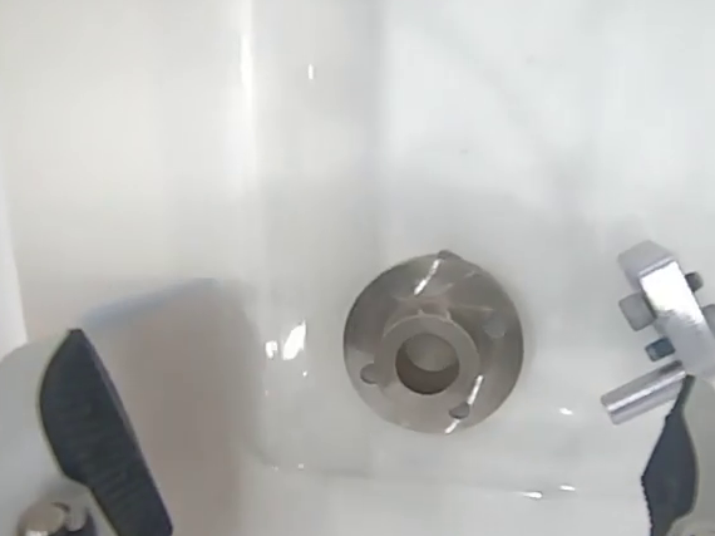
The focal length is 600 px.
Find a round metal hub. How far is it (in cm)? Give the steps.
Location: (433, 343)
Opposite edges: (378, 276), (488, 414)
Apparent size = sqrt((488 - 378)**2 + (414 - 276)**2) = 176 px
Physical size ~ 5.3 cm
Distance from the camera = focal length * physical size / apparent size = 600 * 5.3 / 176 = 18.1 cm
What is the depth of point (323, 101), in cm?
17.5
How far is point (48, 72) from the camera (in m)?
0.111
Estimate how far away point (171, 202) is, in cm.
15.7
